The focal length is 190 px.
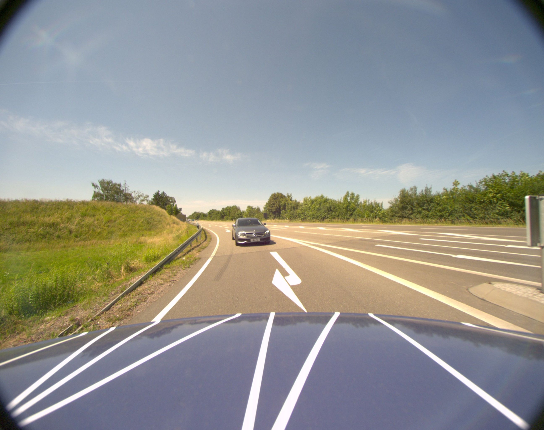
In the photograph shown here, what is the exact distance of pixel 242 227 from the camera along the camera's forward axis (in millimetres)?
12109

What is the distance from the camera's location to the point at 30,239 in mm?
23941

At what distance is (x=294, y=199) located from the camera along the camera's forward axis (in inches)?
2320

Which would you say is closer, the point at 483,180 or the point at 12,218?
the point at 483,180

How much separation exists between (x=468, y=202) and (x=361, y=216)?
13.6 m

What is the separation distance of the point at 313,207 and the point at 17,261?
131ft

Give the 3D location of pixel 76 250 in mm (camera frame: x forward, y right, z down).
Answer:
(23032, -23723, 4021)

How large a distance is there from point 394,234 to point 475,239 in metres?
4.12

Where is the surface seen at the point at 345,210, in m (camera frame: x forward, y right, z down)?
(33.88, 12.90, -1.09)

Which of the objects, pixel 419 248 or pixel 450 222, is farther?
pixel 450 222

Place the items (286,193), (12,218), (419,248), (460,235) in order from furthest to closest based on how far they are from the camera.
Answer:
(286,193) → (12,218) → (460,235) → (419,248)

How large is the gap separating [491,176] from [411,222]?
8005 millimetres

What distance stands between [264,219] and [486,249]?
60315 mm

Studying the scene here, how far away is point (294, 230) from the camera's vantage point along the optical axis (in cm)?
2048

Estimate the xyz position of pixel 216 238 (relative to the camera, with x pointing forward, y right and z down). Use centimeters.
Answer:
(1576, -470, 174)

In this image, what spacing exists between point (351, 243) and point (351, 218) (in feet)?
82.0

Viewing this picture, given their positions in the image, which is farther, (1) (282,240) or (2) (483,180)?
(2) (483,180)

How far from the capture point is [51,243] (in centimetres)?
2475

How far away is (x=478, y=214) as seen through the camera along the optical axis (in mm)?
18014

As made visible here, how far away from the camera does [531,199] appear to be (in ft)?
50.7

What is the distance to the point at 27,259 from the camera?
17.5 meters

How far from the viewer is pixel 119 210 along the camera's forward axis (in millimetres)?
36554

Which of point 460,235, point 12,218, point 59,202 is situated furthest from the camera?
point 59,202
